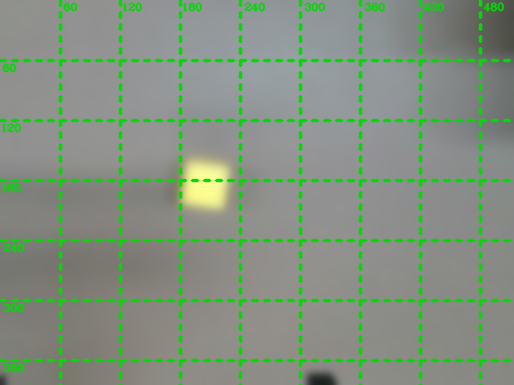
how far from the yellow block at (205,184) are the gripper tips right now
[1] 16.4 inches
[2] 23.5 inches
[1]
